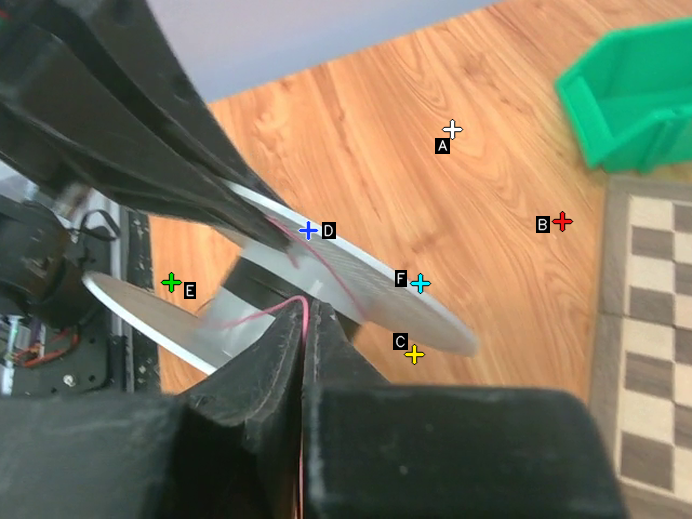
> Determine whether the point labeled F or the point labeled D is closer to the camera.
the point labeled D
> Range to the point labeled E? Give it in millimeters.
about 486 mm
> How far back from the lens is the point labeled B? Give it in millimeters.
about 450 mm
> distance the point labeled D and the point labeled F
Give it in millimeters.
about 278 mm
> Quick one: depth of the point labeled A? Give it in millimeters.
about 531 mm
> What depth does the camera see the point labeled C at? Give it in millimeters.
about 407 mm
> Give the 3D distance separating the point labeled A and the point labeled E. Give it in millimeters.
about 355 mm
